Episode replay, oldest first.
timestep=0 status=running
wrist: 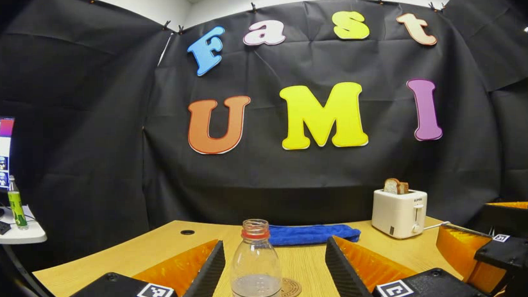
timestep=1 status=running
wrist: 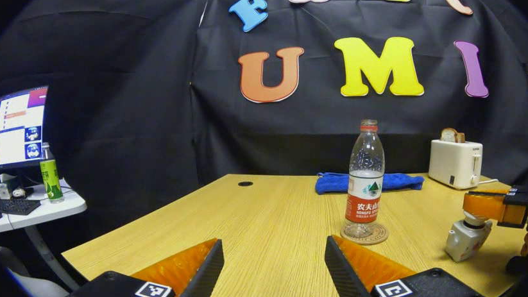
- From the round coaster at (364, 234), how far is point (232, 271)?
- 21.9 cm
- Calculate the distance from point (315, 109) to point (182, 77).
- 67.4 cm
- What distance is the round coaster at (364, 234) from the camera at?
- 28.1 cm
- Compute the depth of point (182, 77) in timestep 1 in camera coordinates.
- 92.8 cm
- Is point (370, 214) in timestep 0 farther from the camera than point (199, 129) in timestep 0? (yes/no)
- no
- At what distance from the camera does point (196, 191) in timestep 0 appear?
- 87.3 cm
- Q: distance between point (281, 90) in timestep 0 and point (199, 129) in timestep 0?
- 42.2 cm
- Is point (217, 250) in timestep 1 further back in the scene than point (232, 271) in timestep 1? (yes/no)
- no
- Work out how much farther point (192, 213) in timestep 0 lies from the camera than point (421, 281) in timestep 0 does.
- 83.9 cm
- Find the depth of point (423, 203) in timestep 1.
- 38.3 cm
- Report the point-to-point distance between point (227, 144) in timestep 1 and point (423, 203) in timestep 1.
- 82.5 cm
